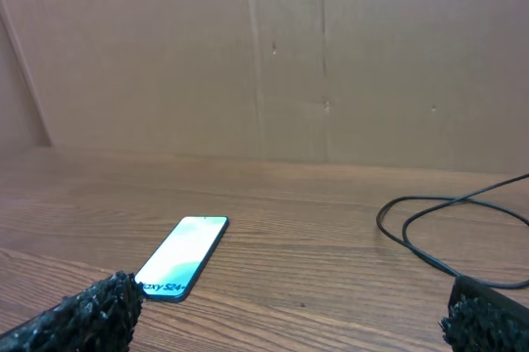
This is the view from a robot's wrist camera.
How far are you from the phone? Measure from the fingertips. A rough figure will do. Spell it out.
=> three hundred twenty-five millimetres
